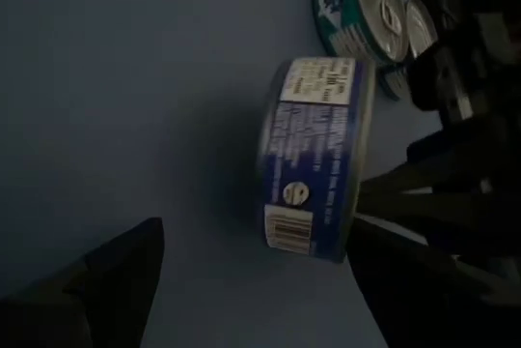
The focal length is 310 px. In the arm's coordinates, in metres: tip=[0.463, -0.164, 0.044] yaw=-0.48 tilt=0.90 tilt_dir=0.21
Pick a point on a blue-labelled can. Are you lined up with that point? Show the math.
Blue-labelled can: at (321, 96)
Spot straight below the gripper: (188, 231)
Gap right in the image ≈ 0.007 m
Gap up in the image ≈ 0.044 m
Image right, in the arm's axes = (cos(yaw), sin(yaw)) = (cos(-0.48), sin(-0.48)) = (0.887, -0.462)
Image up, in the arm's axes = (-sin(yaw), cos(yaw)) = (0.462, 0.887)
Move = gap right × image right + gap up × image up = 0.007 × (0.887, -0.462) + 0.044 × (0.462, 0.887) = (0.027, 0.036) m
Target = tip + move = (0.463, -0.164) + (0.027, 0.036) = (0.490, -0.128) m
Length of the move = √(0.027² + 0.036²) = 0.045 m
Lined up (within 0.02 m)? 0.045 ≥ 0.02, so no
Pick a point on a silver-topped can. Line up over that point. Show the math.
Silver-topped can: at (360, 24)
Spot straight below the gripper: (188, 231)
Gap right in the image ≈ 0.117 m
Gap up in the image ≈ 0.140 m
Image right, in the arm's axes = (cos(yaw), sin(yaw)) = (cos(-0.48), sin(-0.48)) = (0.887, -0.462)
Image up, in the arm's axes = (-sin(yaw), cos(yaw)) = (0.462, 0.887)
Move = gap right × image right + gap up × image up = 0.117 × (0.887, -0.462) + 0.140 × (0.462, 0.887) = (0.168, 0.070) m
Target = tip + move = (0.463, -0.164) + (0.168, 0.070) = (0.631, -0.094) m
Length of the move = √(0.168² + 0.070²) = 0.182 m
Lined up before moving (within 0.02 m)? 0.182 ≥ 0.02, so no
